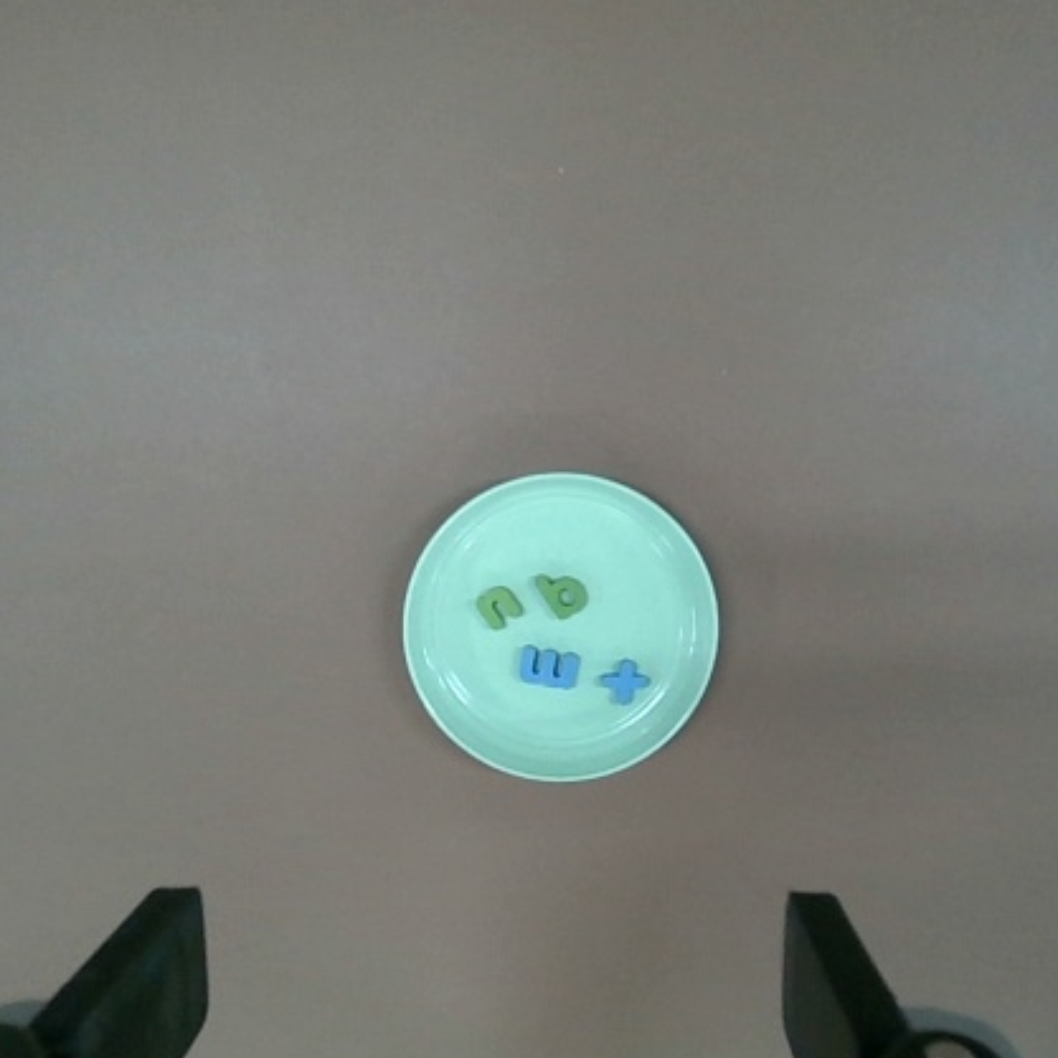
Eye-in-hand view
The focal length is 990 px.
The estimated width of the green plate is 199 mm.
